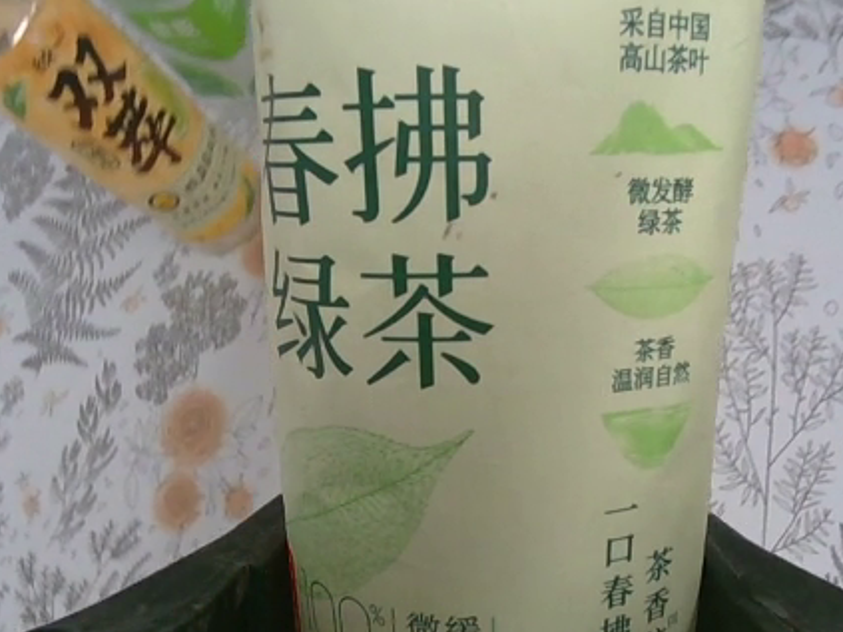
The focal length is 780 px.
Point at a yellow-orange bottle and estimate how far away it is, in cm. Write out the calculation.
Location: (10, 30)
Edge pixels: (20, 124), (99, 11)
Size in the image = √((99 − 20)² + (124 − 11)²) = 138 px
Actual size ≈ 5.7 cm
Distance = focal length × actual size ÷ size in the image = 780 × 5.7 ÷ 138 = 32.2 cm
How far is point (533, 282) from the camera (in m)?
0.074
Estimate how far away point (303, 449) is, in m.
0.086
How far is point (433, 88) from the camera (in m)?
0.069
